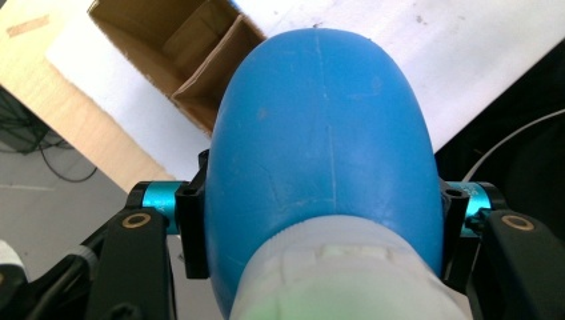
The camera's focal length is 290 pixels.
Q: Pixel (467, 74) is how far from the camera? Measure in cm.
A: About 41.4 centimeters from the camera.
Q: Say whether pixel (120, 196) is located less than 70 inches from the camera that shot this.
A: yes
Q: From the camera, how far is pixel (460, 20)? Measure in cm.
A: Approximately 39.9 centimeters.
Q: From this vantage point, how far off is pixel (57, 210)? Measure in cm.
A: It's about 117.9 centimeters away.
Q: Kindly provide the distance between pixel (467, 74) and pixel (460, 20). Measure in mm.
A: Approximately 74 millimeters.
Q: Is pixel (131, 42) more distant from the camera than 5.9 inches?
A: yes
